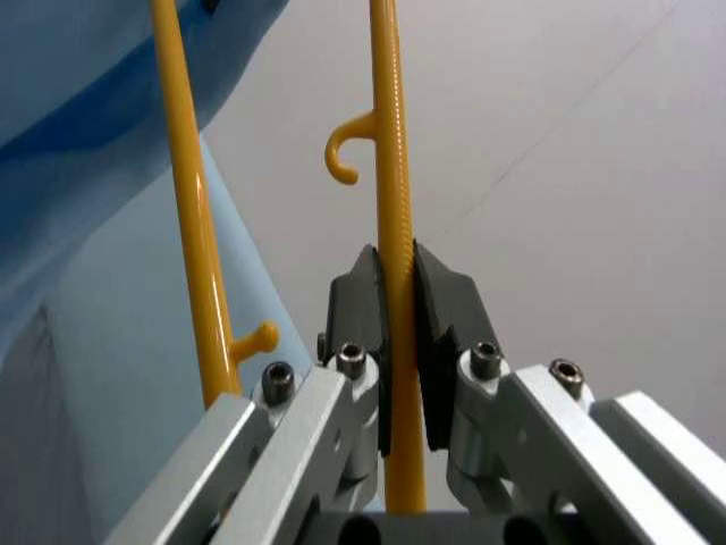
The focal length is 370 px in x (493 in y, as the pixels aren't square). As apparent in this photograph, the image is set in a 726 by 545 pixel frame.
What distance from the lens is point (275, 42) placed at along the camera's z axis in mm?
979

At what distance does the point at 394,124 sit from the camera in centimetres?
13.5

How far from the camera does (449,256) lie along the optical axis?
758 millimetres

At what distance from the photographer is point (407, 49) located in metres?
0.925

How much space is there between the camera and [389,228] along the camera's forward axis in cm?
12.7

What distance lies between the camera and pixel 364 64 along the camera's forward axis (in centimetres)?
90.4

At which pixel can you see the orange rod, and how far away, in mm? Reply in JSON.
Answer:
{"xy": [389, 170], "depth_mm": 130}
